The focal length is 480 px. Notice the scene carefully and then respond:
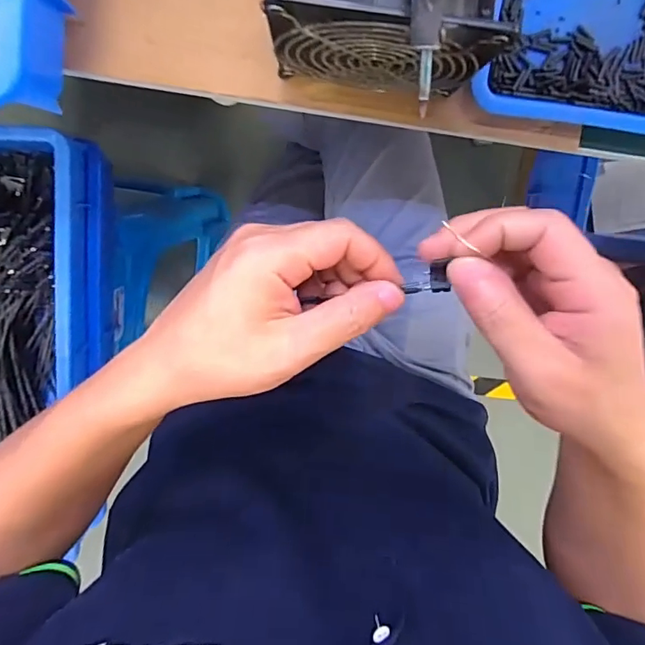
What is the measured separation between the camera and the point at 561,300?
0.213 m

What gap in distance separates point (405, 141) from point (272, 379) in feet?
1.119

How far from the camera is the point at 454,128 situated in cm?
31.1

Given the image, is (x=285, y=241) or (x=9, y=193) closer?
(x=285, y=241)

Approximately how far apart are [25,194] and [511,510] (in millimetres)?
591

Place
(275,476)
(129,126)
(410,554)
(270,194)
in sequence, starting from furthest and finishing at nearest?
(129,126) → (270,194) → (275,476) → (410,554)

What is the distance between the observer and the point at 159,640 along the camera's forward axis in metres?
0.241

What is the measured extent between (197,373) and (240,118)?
783 mm

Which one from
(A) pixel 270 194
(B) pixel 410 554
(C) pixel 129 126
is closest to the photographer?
(B) pixel 410 554

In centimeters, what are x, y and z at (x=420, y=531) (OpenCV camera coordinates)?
(6.1, 12.0, 31.0)

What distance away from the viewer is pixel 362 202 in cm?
51.1

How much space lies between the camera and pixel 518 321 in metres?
0.211

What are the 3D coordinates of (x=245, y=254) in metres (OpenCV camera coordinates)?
(-0.035, -0.035, 0.228)

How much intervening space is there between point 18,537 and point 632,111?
1.542 feet

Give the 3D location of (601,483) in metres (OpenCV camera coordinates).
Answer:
(0.164, 0.089, 0.288)

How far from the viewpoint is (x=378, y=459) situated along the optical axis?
0.371m

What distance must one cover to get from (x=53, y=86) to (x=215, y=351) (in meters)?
0.198

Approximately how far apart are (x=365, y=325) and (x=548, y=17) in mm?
248

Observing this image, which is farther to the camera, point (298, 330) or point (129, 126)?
point (129, 126)

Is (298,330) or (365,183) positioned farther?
(365,183)

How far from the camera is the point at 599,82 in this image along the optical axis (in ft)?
0.961

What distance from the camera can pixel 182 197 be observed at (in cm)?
93.9

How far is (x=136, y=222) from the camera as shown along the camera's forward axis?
2.615 feet
